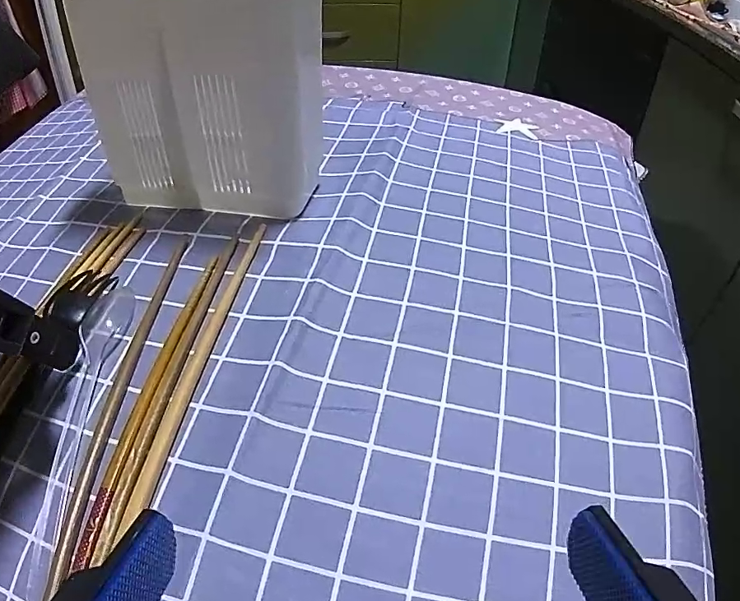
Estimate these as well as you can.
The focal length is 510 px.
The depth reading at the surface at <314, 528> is 6.8 inches.
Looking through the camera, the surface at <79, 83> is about 44.3 inches away.
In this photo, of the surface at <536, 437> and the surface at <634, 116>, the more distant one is the surface at <634, 116>.
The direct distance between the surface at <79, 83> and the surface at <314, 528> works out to 55.3 inches.
